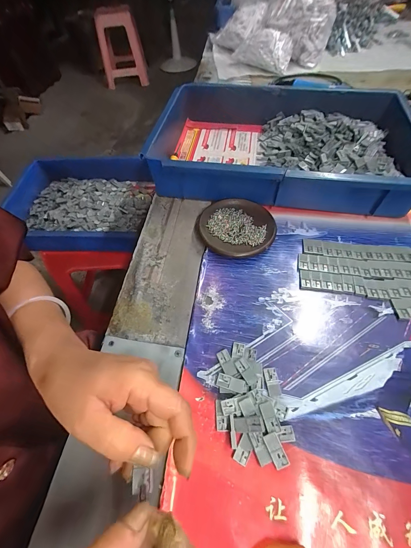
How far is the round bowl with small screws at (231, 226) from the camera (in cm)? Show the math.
Endpoints: (197, 228), (276, 228)
Actual size ≈ 11.9 cm
Apparent size = 276 - 197 = 79 px
Focal length ≈ 260 px
Distance = focal length · actual size / apparent size = 260 · 11.9 / 79 = 39.2 cm
